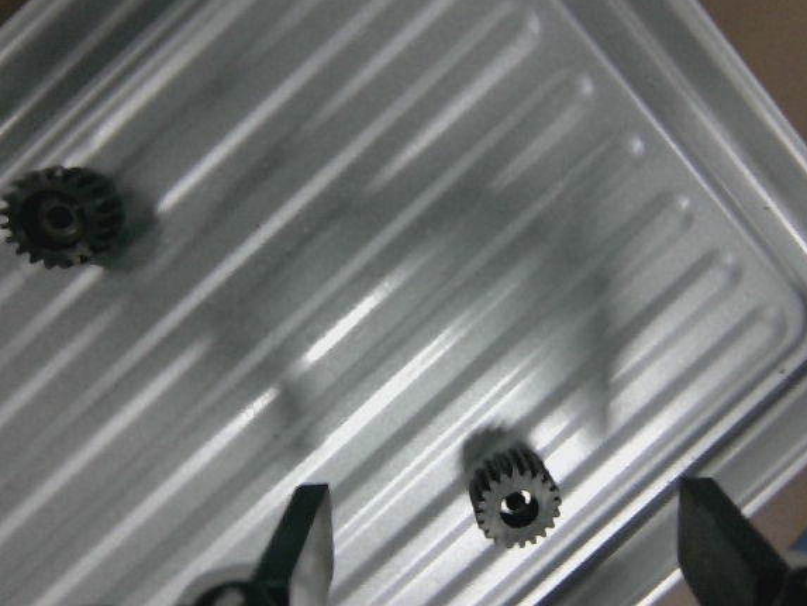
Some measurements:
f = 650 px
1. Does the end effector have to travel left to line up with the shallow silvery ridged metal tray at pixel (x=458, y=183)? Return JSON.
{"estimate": true}
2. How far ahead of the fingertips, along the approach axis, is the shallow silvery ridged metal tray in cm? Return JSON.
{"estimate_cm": 0.9}
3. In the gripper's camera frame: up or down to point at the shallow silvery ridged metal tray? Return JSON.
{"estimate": "up"}
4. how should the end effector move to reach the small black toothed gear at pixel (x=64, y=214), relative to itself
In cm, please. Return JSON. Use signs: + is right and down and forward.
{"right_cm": -9.7, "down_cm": -7.1, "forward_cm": -1.1}
